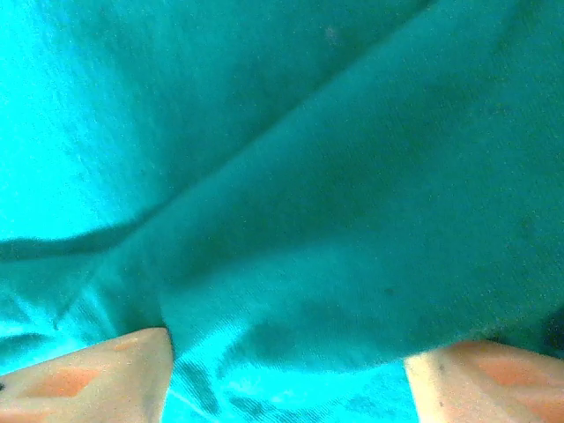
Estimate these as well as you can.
Pixel (342,242) is at a depth of eight centimetres.
Between pixel (315,229) and pixel (171,149), the distance is four centimetres.
Measured from the camera, the closer of pixel (449,255) and pixel (18,210) is pixel (449,255).
The camera depth at pixel (315,229) is eight centimetres.
The distance from pixel (340,382) to pixel (449,255) is five centimetres.
Pixel (340,382) appears at a camera distance of nine centimetres.
